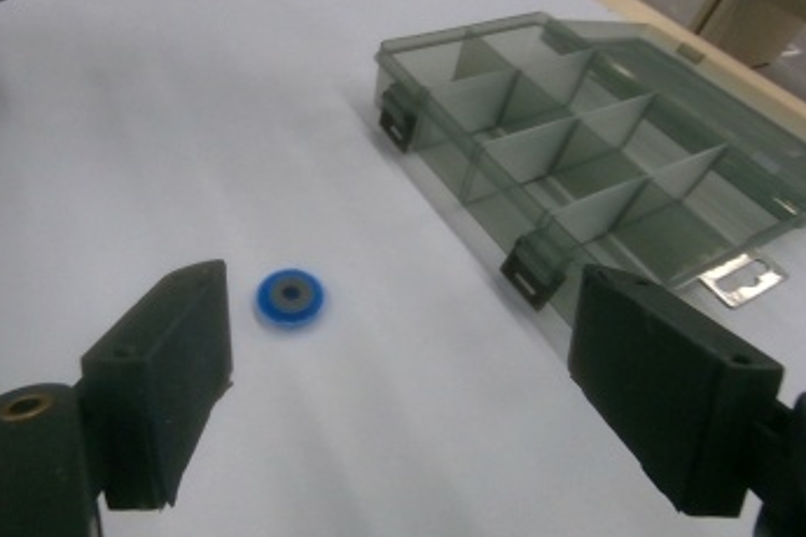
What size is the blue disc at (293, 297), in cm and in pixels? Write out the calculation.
Physical size ≈ 2.8 cm
Endpoints: (258, 297), (323, 297)
Size in the image = 323 − 258 = 65 px
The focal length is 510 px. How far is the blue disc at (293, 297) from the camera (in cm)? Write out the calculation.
Depth = focal length × physical size / size in the image = 510 × 2.8 / 65 = 22.0 cm
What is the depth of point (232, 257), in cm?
23.5
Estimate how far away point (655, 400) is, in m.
0.078
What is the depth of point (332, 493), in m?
0.175
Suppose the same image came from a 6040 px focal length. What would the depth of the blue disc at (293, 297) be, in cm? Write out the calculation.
Depth = focal length × physical size / size in the image = 6040 × 2.8 / 65 = 260.2 cm
